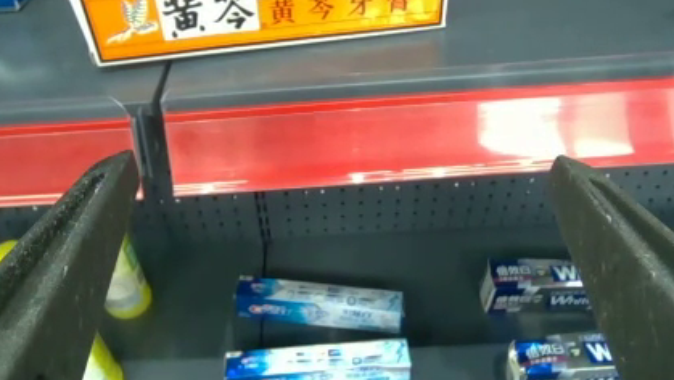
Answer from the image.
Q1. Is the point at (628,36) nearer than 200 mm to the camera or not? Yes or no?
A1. no

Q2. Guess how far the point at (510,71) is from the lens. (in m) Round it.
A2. roughly 0.26 m

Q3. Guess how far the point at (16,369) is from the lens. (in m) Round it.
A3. roughly 0.07 m

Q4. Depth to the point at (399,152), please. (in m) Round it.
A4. roughly 0.27 m

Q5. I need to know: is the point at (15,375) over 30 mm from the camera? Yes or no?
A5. yes

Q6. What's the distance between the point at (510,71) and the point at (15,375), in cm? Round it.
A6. roughly 24 cm

